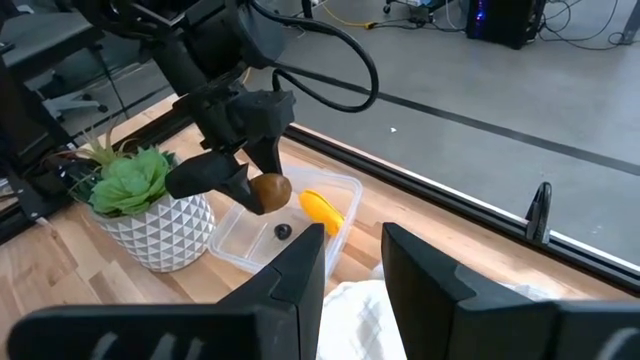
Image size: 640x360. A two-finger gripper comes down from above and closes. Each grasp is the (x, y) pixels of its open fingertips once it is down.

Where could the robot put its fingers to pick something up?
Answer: [[264, 236], [302, 230]]

